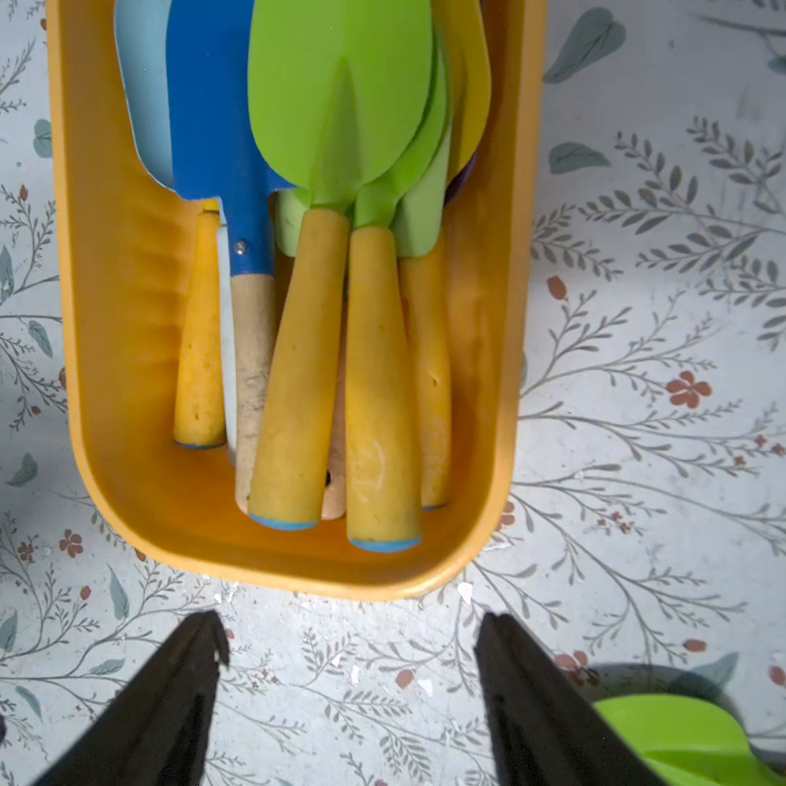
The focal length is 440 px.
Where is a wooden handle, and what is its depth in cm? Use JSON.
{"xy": [383, 443], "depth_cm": 14.3}
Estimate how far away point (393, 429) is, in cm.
14.5
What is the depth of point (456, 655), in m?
0.219
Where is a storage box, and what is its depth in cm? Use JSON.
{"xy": [160, 489], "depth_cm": 19.4}
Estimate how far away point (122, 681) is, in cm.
27.1
